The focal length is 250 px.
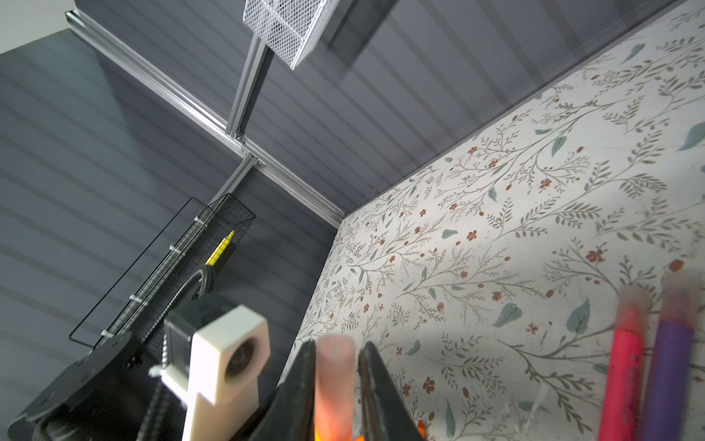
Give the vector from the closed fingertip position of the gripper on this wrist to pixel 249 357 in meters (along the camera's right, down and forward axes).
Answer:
(-0.046, 0.019, 0.035)

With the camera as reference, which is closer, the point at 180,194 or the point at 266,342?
the point at 266,342

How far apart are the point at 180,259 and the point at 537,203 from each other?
28.63 inches

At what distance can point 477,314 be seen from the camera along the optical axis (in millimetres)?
297

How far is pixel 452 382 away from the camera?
0.909ft

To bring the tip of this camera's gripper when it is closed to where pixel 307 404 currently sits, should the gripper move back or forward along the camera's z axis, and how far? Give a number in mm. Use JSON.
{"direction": "back", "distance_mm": 24}

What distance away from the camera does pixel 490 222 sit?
35.5cm

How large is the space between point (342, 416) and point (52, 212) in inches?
30.63

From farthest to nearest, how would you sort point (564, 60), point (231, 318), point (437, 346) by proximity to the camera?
point (564, 60), point (437, 346), point (231, 318)

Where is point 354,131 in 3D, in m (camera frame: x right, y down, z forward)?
(0.038, -0.208, 0.656)

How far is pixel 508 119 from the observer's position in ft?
1.459

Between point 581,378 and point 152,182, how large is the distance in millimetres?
857

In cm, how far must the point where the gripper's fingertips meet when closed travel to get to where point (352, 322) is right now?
43.5

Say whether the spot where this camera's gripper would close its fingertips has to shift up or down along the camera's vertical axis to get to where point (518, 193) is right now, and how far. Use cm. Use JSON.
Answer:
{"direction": "up", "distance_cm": 7.9}

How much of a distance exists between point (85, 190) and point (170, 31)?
41.9cm

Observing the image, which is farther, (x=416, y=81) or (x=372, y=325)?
(x=416, y=81)

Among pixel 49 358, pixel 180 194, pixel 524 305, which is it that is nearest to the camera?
pixel 524 305

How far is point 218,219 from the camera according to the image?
701 millimetres

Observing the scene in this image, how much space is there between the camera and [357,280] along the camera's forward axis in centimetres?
56.9

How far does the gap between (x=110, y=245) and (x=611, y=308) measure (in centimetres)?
84.3

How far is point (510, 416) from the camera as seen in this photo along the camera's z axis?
22.1cm

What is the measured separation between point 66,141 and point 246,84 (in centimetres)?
44.7

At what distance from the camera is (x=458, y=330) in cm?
30.6

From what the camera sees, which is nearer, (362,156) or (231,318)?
(231,318)

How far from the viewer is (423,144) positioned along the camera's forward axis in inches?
24.07

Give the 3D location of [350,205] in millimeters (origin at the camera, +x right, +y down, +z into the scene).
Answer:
(37, -34, 897)

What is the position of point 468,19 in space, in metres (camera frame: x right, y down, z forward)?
(0.216, -0.307, 0.412)
